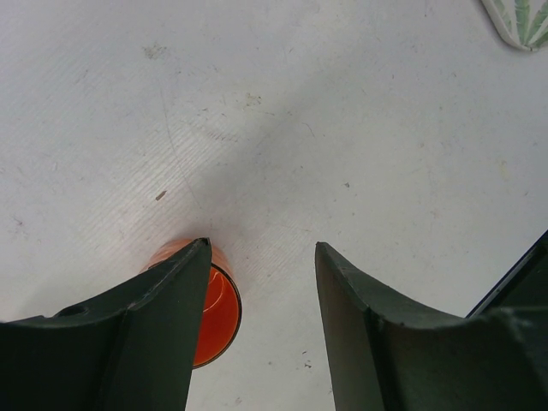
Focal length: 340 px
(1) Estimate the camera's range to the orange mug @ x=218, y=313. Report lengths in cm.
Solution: About 28.9 centimeters.
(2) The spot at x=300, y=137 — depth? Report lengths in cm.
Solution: I'd say 33.3 centimeters.
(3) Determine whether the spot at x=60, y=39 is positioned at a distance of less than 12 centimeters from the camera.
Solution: no
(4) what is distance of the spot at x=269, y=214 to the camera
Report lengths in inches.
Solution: Somewhere near 13.3 inches.
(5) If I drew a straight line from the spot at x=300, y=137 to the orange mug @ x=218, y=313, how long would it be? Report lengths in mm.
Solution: approx 182 millimeters
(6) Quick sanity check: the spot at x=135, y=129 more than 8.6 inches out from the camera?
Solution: yes
